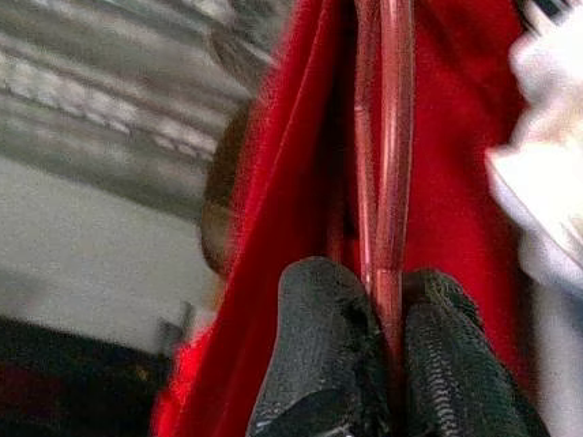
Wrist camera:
depth at the red shirt at (293, 184)	13.1 centimetres
depth at the point at (519, 196)	16.6 centimetres
depth at the point at (466, 405)	6.1 centimetres
depth at the point at (308, 130)	13.2 centimetres
depth at the point at (375, 315)	7.4 centimetres
depth at the point at (326, 399)	6.1 centimetres
